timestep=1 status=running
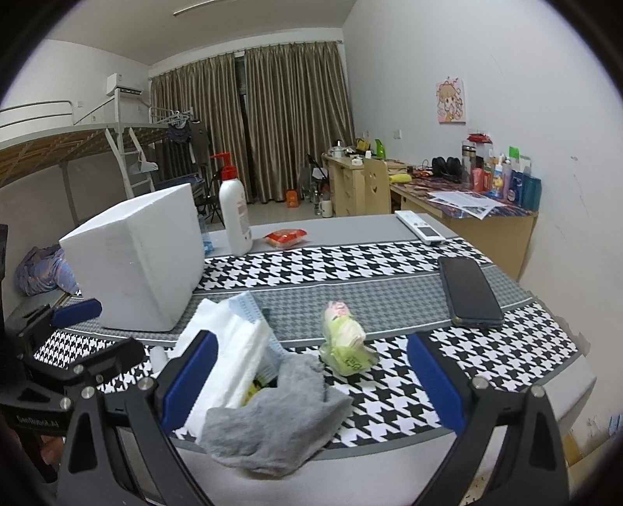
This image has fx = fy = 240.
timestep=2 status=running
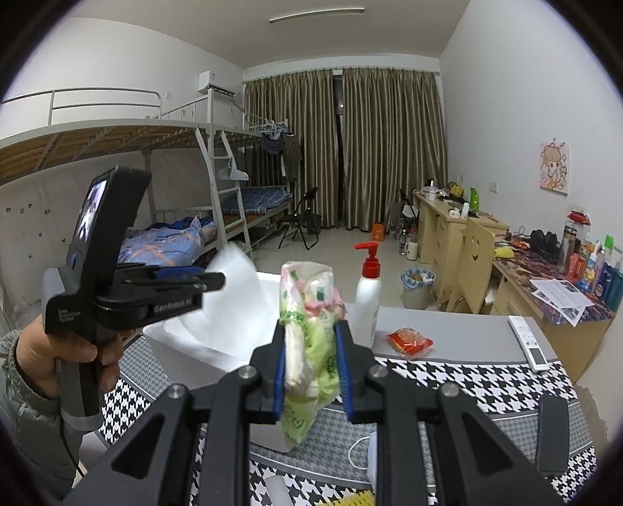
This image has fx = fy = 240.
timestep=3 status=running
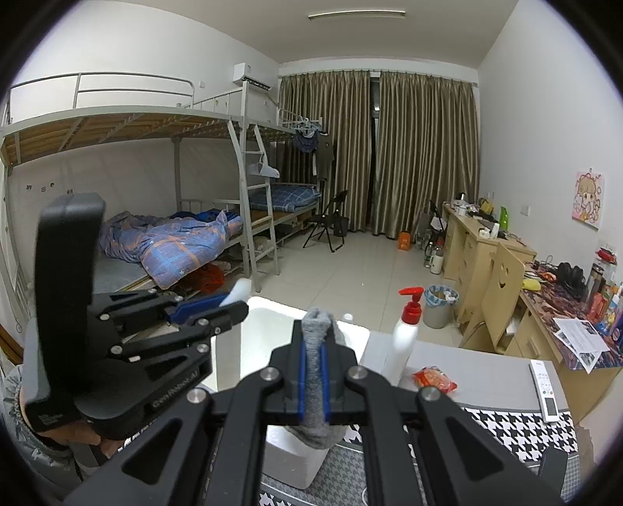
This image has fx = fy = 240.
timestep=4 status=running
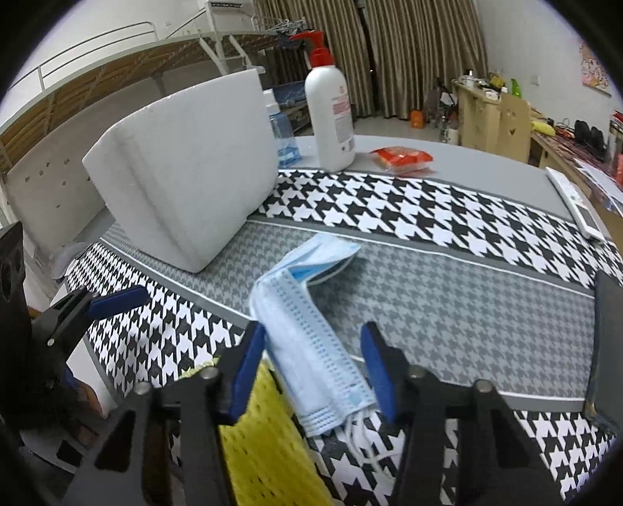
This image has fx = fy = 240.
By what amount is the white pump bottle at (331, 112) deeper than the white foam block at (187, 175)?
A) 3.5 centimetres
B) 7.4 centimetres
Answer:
B) 7.4 centimetres
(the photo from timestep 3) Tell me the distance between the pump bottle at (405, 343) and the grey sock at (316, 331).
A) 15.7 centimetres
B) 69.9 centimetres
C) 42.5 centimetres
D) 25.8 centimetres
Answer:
D) 25.8 centimetres
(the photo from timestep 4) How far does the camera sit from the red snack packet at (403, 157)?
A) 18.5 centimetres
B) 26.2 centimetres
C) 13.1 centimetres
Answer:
B) 26.2 centimetres
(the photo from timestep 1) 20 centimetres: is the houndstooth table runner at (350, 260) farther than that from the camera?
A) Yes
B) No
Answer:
A) Yes
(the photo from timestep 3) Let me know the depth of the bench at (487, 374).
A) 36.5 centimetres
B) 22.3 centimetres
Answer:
A) 36.5 centimetres
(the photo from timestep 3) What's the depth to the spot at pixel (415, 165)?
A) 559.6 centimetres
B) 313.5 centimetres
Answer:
B) 313.5 centimetres
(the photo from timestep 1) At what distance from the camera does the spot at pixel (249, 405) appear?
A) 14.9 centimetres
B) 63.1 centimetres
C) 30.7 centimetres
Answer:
A) 14.9 centimetres
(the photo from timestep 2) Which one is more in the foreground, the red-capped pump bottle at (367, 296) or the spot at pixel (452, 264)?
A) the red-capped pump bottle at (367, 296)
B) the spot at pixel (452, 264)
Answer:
A) the red-capped pump bottle at (367, 296)
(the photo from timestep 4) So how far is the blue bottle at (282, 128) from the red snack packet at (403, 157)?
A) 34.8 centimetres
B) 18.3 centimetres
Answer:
B) 18.3 centimetres
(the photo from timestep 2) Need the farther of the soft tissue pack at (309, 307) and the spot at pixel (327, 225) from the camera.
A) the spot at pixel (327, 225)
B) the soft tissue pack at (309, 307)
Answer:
A) the spot at pixel (327, 225)
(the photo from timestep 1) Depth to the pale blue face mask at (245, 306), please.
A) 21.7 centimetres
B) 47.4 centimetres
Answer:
A) 21.7 centimetres
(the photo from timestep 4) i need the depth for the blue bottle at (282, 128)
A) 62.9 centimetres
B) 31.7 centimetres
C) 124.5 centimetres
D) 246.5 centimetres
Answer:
B) 31.7 centimetres
